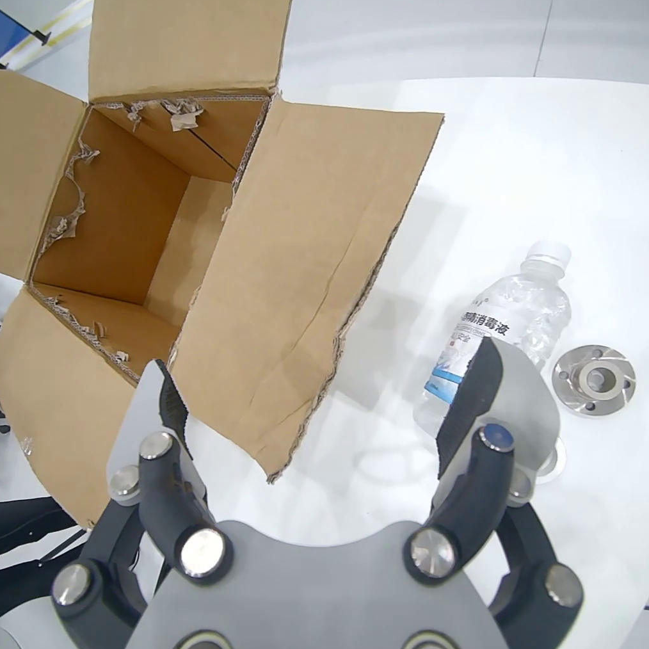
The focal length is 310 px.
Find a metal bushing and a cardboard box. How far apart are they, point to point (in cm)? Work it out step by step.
Metal bushing: pixel (593, 378), depth ~ 23.6 cm
Cardboard box: pixel (192, 249), depth ~ 45.9 cm
Difference across the image ~ 44.7 cm
Depth difference = 45.9 - 23.6 = 22.3 cm
Distance = sqrt(difference across the image**2 + depth difference**2) = sqrt(44.7**2 + 22.3**2) = 50.0 cm
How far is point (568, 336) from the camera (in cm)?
25.1
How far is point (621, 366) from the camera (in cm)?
23.0
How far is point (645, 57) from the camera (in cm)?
70.3
